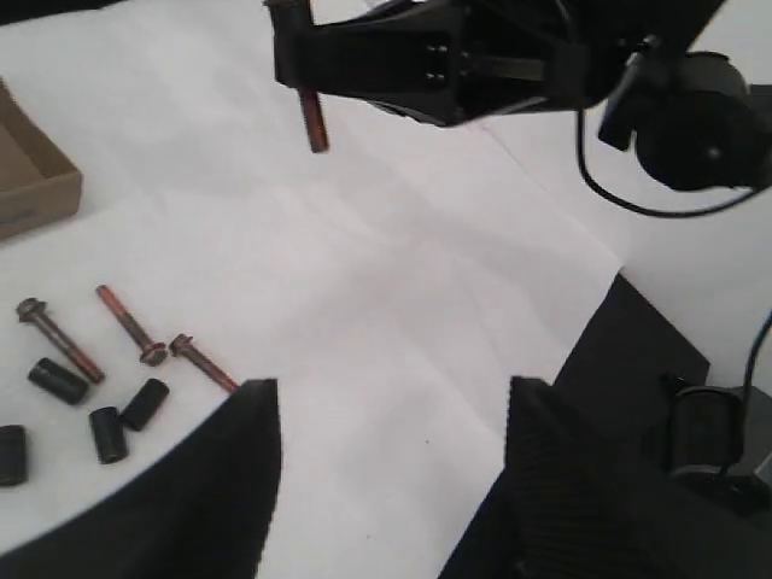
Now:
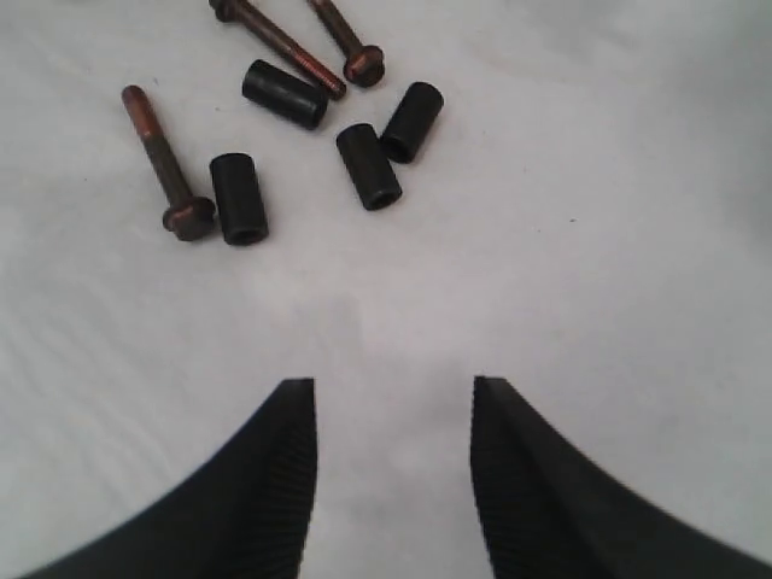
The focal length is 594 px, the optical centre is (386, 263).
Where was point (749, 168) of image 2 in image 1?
[361, 438]
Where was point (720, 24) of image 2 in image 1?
[362, 342]
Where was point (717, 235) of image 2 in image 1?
[331, 484]
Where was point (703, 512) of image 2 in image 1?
out of view
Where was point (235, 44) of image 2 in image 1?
[32, 340]
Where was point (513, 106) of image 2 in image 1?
[219, 392]
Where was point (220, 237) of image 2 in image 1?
out of view
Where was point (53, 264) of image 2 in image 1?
out of view
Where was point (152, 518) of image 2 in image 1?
on the gripper
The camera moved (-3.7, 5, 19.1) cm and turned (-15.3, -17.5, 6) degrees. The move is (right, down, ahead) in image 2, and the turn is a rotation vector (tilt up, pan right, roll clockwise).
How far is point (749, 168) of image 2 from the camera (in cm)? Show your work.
In image 1: (361, 438)
Lens distortion: small
With the camera's turn undone = (361, 438) rotated by (15.3, 17.5, -6) degrees = (554, 269)
Parallax in x = 554 - 749 = -195 px
Pixels from centre = 554 - 386 = 168 px
Depth = (focal length * move right - pixels from centre * move ahead) / parallax = (594 * (-3.7) - 168 * 19.1) / (-195) = (-2197.8 - 3208.8) / (-195) = -5406.6 / (-195) = 27.7 cm
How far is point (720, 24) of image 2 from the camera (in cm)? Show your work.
In image 1: (362, 342)
Lens distortion: small
With the camera's turn undone = (362, 342) rotated by (15.3, 17.5, -6) degrees = (548, 174)
Parallax in x = 548 - 720 = -172 px
Pixels from centre = 548 - 386 = 162 px
Depth = (focal length * move right - pixels from centre * move ahead) / parallax = (594 * (-3.7) - 162 * 19.1) / (-172) = (-2197.8 - 3094.2) / (-172) = -5292 / (-172) = 30.8 cm
